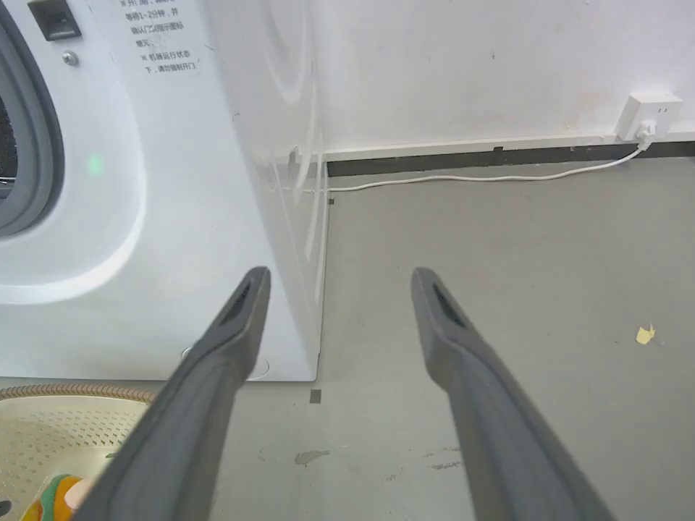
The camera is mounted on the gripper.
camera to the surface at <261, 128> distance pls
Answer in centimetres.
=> 26.6 centimetres.
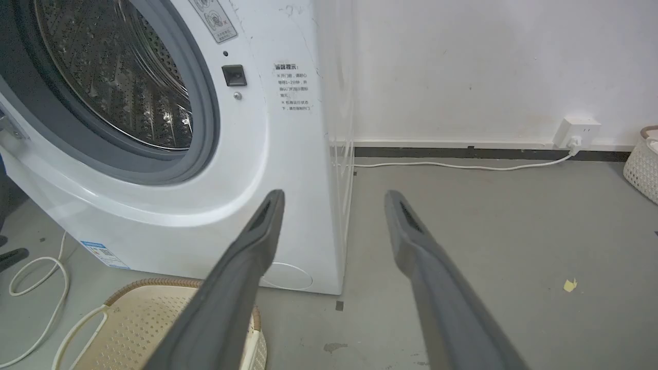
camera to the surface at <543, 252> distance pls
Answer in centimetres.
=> 58.9 centimetres.
